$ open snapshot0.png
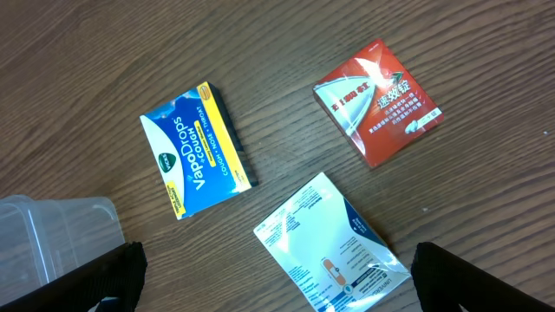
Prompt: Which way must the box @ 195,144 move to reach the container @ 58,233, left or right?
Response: left

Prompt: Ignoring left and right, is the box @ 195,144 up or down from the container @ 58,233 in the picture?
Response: up

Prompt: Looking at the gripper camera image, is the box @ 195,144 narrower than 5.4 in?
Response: Yep.

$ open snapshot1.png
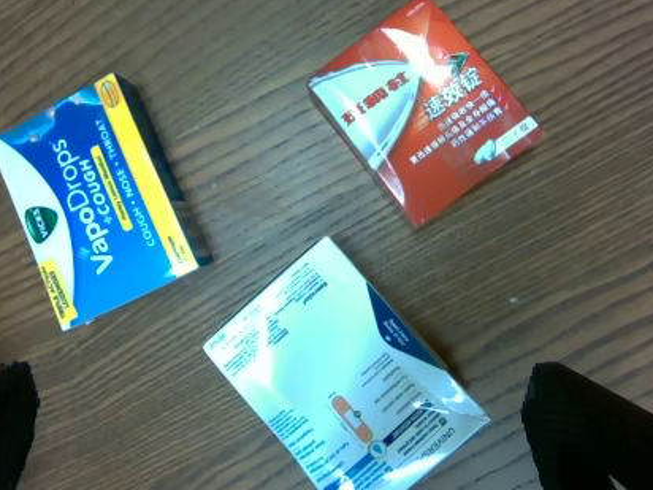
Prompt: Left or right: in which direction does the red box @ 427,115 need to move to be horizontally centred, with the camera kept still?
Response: left

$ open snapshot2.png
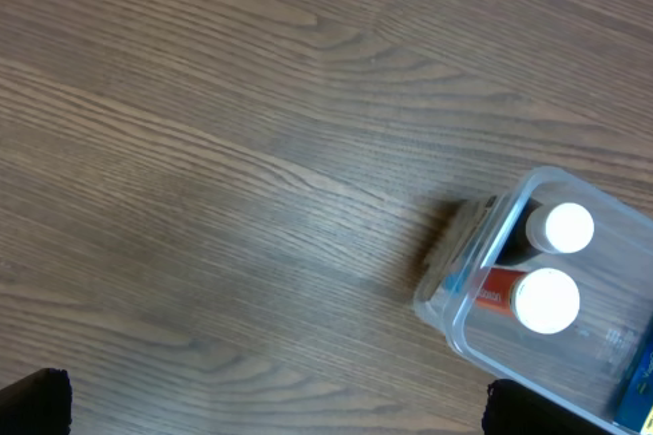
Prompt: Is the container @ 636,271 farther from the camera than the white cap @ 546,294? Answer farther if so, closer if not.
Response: farther

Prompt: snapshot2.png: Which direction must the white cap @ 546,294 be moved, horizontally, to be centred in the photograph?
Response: left

